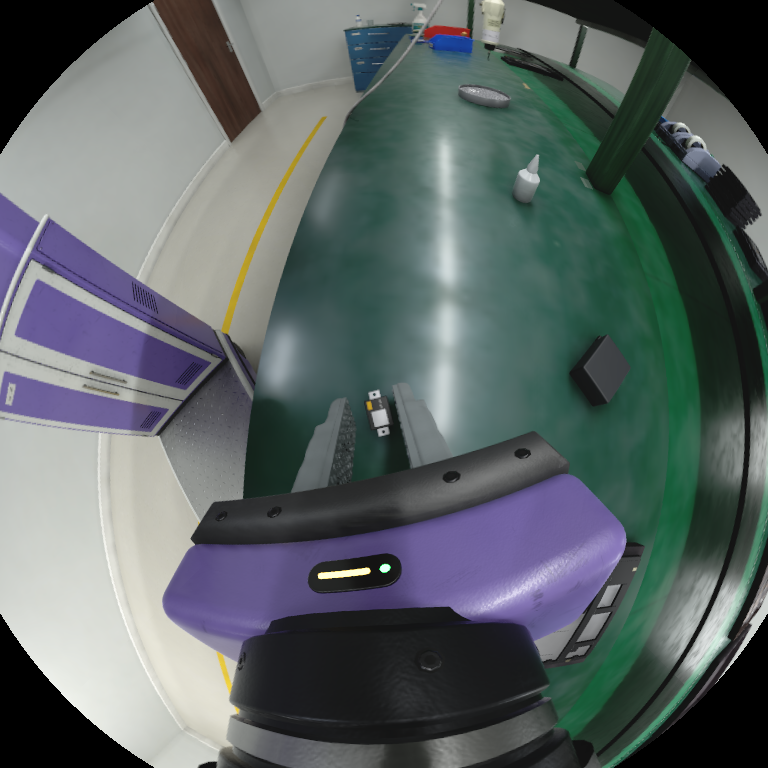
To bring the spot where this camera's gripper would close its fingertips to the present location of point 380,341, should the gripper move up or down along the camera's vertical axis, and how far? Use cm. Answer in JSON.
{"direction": "up", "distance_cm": 5.0}

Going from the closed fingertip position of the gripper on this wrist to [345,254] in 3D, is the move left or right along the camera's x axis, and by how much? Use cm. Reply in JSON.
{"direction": "left", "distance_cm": 3.0}

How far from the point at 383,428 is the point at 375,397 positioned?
24mm

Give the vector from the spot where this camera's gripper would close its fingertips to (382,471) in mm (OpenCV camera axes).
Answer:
(6, 50, 12)

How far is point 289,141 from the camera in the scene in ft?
4.627

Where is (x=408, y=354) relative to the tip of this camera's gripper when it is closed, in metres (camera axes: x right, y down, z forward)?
(0.027, -0.039, 0.027)

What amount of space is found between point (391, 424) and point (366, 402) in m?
0.025

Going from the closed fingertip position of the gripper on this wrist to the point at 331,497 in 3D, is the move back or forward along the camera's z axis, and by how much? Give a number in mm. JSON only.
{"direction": "back", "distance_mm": 116}

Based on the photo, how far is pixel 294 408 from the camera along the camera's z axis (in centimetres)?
21.2

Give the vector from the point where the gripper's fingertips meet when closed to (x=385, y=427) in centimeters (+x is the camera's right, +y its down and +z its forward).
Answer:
(0.8, 1.7, 1.4)

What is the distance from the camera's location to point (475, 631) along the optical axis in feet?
0.085

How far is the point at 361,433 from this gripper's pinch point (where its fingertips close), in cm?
3.1

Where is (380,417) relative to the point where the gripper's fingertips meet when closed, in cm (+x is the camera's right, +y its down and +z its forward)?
(0.5, 0.9, 1.5)

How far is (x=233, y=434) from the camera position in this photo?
800 mm

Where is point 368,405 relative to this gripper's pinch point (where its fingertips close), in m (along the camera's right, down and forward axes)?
(-0.004, 0.000, 0.017)

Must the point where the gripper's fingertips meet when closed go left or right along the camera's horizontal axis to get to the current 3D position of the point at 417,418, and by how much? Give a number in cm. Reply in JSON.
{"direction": "right", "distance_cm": 2.3}

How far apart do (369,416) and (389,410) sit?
0.016 meters

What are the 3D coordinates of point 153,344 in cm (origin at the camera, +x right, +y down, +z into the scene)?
(-61.6, -10.6, 53.0)

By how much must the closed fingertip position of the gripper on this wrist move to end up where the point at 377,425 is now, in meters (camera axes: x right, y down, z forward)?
(0.002, 0.015, 0.014)

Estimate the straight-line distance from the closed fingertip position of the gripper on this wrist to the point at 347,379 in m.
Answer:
0.040
